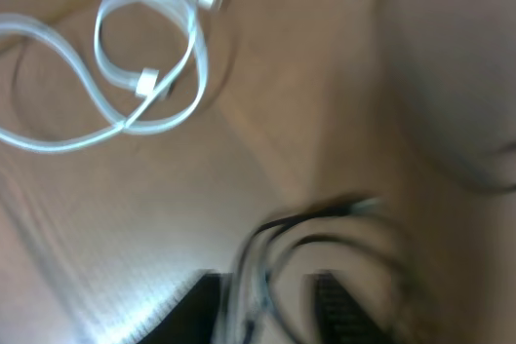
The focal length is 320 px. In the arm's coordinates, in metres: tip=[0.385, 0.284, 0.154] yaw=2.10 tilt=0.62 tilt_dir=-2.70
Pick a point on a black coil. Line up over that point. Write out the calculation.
Black coil: at (333, 210)
Going straight down, the gripper lands at: (254, 250)
Gap right in the picture ~ 0.066 m
Gap up in the picture ~ 0.033 m
Picture right, in the arm's axes = (cos(yaw), sin(yaw)) = (cos(2.10), sin(2.10)) = (-0.505, 0.863)
Picture up, in the arm's axes = (-sin(yaw), cos(yaw)) = (-0.863, -0.505)
Move = gap right * picture right + gap up * picture up = 0.066 * (-0.505, 0.863) + 0.033 * (-0.863, -0.505) = (-0.062, 0.040) m
Goal = tip + move = (0.385, 0.284) + (-0.062, 0.040) = (0.323, 0.324) m
Length of the move = sqrt((-0.062)**2 + 0.040**2) = 0.074 m
Lined up already (within 0.02 m)? 0.074 >= 0.02, so no
